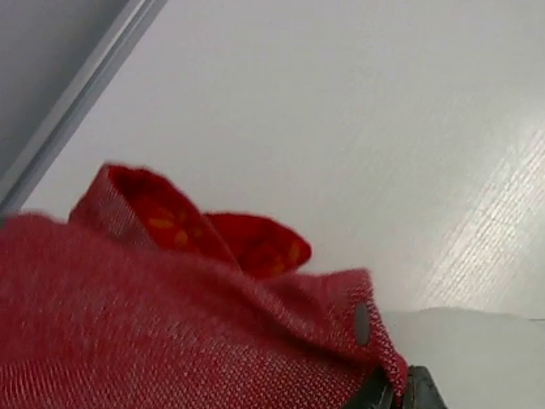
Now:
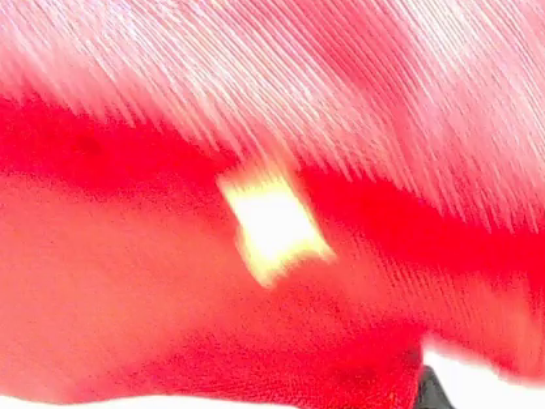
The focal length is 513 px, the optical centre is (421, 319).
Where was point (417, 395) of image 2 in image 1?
on the gripper
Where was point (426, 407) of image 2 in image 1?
on the gripper
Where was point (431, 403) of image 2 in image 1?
on the gripper
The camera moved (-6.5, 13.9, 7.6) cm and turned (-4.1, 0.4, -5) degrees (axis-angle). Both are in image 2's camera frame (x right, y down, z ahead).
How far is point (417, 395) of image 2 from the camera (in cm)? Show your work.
Match in image 1: it moves with the camera, so can't triangulate
Depth by eye ≈ 11.7 cm
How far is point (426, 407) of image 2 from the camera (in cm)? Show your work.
Match in image 1: it moves with the camera, so can't triangulate
Depth by eye ≈ 10.8 cm
